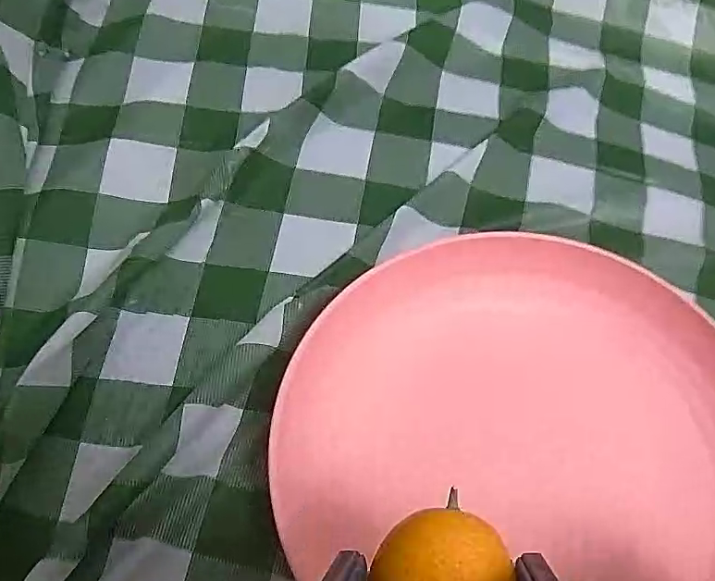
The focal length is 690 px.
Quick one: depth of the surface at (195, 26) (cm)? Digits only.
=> 35.1
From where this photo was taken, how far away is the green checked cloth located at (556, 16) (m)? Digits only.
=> 0.401
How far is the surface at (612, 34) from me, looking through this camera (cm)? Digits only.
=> 40.1
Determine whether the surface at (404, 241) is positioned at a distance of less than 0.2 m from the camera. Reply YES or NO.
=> NO
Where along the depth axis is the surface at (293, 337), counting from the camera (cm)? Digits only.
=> 26.1
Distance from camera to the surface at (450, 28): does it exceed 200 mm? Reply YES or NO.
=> YES
